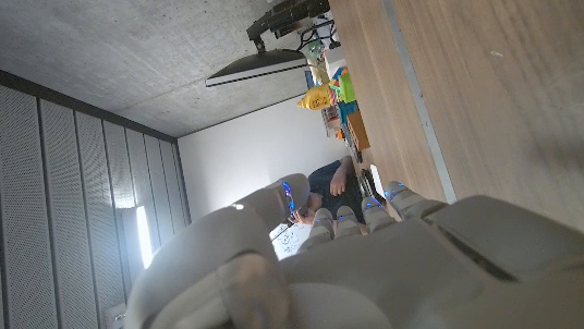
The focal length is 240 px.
Question: Let me know the depth of point x=12, y=85. Answer in m. Reply in plain English.
Answer: In this image, the depth of point x=12, y=85 is roughly 1.21 m.

Question: How far back from the lens is point x=186, y=32 in m? Reply in plain English.
Answer: In this image, the depth of point x=186, y=32 is roughly 1.30 m.

Question: What's the distance from my viewpoint to point x=123, y=294 in m? Reply in plain English.
Answer: From the lens, point x=123, y=294 is about 1.49 m away.

Question: Say the depth of point x=256, y=4. Answer in m. Reply in plain English.
Answer: From where the picture was taken, point x=256, y=4 is about 1.27 m away.

Question: camera-to-point x=64, y=148 minus camera-to-point x=523, y=15 in m? Reply in plain English.
Answer: From the camera, point x=64, y=148 is more distant than point x=523, y=15 by 1.26 m.

Question: What's the camera depth reading for point x=65, y=13 in m? Reply in plain English.
Answer: Point x=65, y=13 appears at a camera distance of 1.02 m.

